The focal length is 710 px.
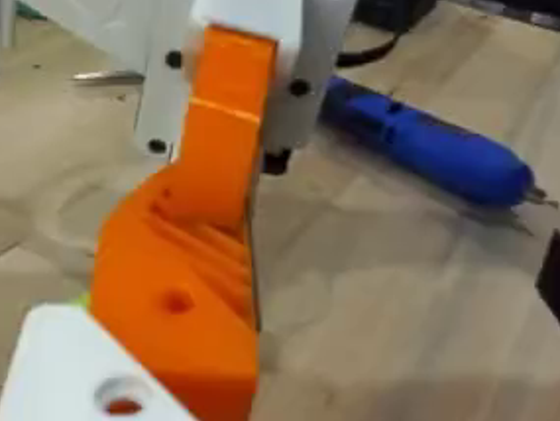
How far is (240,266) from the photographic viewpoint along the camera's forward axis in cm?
18.1

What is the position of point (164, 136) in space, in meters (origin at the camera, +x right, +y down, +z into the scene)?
(-0.049, -0.031, 0.296)

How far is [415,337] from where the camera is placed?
0.41 metres

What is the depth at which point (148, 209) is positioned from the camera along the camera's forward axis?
191 millimetres

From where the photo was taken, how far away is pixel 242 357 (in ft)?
0.50

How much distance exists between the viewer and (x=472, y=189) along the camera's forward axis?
1.667ft

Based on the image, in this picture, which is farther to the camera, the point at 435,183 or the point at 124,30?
the point at 435,183

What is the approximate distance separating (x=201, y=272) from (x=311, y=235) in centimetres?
29.8

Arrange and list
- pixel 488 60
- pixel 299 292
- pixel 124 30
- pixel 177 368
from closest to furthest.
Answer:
pixel 177 368
pixel 124 30
pixel 299 292
pixel 488 60

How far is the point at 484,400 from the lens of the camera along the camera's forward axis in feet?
1.24

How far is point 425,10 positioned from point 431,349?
55.5 cm

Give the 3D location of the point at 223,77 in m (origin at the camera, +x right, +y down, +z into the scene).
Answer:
(-0.016, -0.036, 0.195)

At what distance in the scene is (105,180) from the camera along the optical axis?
489mm

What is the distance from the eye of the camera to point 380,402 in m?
0.36

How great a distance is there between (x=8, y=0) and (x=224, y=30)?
172 mm

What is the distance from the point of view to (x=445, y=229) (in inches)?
19.63

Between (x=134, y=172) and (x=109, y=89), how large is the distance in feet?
0.43

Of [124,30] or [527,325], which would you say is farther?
[527,325]

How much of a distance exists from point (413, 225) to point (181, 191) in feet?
1.08

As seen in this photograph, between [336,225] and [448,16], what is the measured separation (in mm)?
483

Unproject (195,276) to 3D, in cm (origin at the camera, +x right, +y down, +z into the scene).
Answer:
(-2.1, 1.6, 17.1)

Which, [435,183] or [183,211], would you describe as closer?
[183,211]

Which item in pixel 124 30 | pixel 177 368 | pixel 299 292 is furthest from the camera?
pixel 299 292
